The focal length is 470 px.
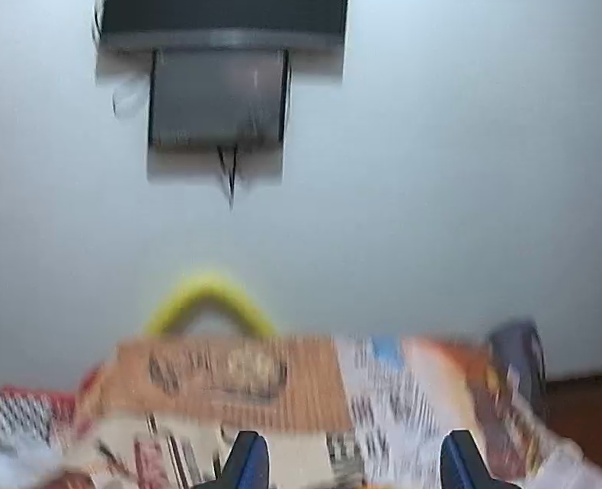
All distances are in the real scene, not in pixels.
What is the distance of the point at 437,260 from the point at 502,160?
43.2 cm

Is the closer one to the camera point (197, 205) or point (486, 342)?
point (197, 205)

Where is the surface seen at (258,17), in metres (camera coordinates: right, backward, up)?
(-0.137, -1.254, 0.664)

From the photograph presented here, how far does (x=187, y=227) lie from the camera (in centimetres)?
140.8

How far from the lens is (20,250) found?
1319mm

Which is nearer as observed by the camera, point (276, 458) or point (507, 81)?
point (276, 458)

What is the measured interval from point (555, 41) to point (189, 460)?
5.839ft

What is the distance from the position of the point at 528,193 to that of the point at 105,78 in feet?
4.854

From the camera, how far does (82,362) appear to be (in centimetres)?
142.0

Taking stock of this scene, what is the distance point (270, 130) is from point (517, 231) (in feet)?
3.142

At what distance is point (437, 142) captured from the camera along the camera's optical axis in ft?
4.863

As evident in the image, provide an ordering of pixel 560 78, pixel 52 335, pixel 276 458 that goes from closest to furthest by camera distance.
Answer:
pixel 276 458 → pixel 52 335 → pixel 560 78

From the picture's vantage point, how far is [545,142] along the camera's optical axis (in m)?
1.539

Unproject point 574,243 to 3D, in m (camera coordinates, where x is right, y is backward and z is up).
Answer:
(1.081, -1.649, 0.039)

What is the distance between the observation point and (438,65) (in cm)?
142.9

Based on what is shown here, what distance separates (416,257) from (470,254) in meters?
0.210

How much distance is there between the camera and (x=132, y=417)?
1.805ft

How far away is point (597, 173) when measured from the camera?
5.260 feet

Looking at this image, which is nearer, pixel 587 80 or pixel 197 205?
pixel 197 205

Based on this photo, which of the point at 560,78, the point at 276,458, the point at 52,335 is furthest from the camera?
the point at 560,78

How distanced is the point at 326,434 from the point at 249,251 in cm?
91.4

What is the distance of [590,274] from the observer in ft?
5.567

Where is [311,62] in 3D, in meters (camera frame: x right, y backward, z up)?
(0.019, -1.371, 0.562)
